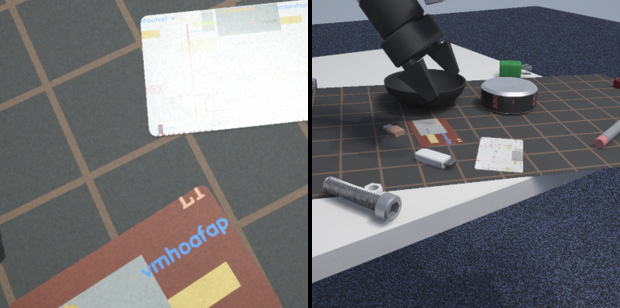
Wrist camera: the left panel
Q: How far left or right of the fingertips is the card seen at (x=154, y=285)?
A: Left: 19 mm.
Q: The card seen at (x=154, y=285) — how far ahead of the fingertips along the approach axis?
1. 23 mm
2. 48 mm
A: 2. 48 mm
